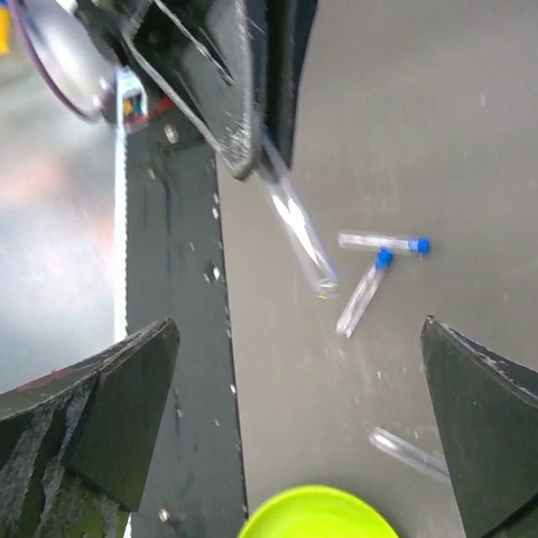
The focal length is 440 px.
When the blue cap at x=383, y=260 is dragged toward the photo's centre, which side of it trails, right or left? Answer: Right.
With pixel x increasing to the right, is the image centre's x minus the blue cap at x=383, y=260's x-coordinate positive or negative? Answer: Negative.
